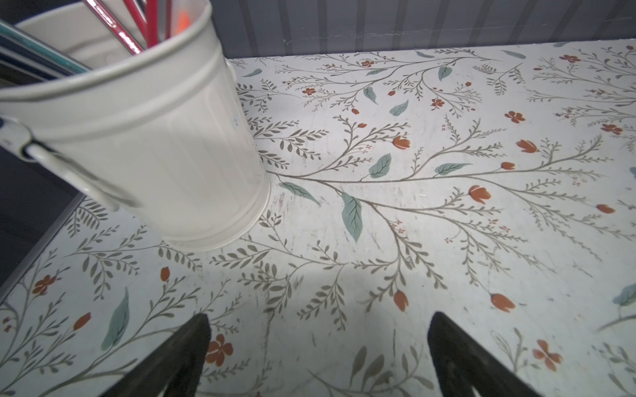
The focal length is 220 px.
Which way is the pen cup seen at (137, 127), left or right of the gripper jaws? Left
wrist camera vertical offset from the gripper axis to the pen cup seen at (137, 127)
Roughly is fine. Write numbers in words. Up by seven centimetres
